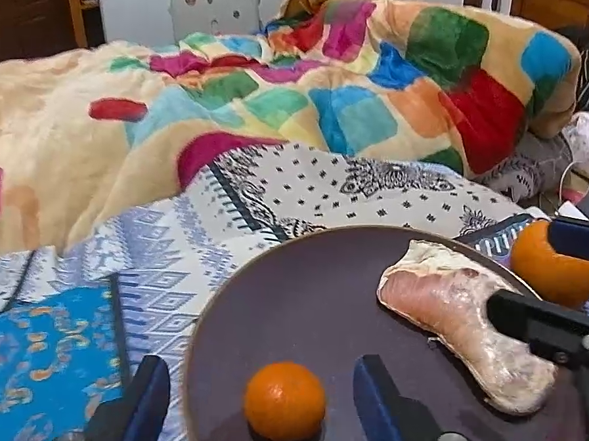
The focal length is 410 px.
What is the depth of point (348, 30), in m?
0.743
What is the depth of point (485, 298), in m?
0.183
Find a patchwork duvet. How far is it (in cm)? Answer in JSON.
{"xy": [262, 102], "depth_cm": 52.9}
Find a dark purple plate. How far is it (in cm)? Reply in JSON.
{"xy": [328, 292], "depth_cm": 22.0}
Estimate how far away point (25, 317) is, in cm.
22.1
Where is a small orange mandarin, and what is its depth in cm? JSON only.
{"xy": [285, 401], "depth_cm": 14.8}
